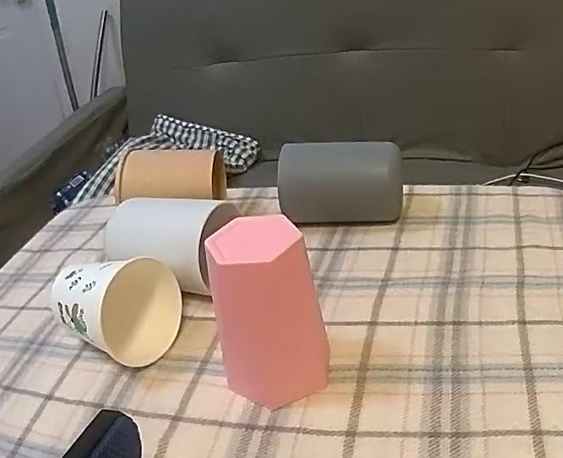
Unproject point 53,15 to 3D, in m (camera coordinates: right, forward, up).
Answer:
(-0.596, 1.164, 0.544)

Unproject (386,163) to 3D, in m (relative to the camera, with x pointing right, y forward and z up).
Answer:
(0.085, 0.418, 0.054)

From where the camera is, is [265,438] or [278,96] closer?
[265,438]

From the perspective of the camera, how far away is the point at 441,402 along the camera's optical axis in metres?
0.270

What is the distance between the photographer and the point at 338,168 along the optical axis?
426 millimetres

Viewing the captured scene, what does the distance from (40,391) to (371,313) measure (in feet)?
0.795

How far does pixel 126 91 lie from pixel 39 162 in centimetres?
30.9

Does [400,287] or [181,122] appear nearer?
[400,287]

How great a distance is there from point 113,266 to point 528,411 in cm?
26.5

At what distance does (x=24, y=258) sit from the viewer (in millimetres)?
504

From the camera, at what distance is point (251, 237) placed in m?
0.273

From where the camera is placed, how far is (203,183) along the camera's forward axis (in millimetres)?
443

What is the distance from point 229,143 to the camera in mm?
1118

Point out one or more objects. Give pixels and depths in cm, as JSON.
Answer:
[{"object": "pink cup", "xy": [267, 318], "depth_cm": 26.7}]

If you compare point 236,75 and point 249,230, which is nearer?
point 249,230

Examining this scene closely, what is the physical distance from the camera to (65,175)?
3.600 feet

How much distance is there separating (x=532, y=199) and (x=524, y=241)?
0.078 meters

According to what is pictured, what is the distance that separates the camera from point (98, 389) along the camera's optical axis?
12.75 inches
